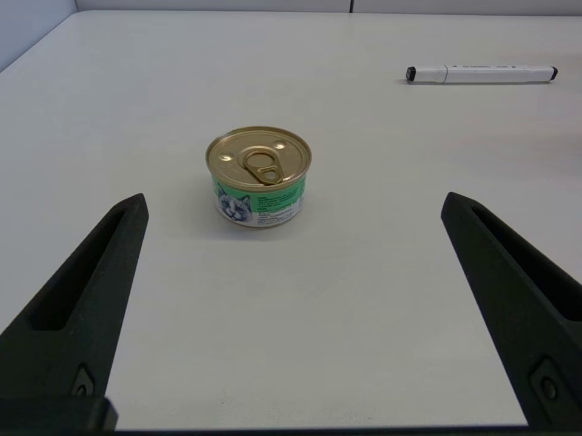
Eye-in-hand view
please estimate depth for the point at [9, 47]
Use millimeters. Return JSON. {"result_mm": 418}
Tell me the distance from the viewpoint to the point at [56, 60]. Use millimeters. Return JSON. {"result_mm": 430}
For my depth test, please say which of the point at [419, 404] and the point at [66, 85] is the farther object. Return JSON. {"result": "point at [66, 85]"}
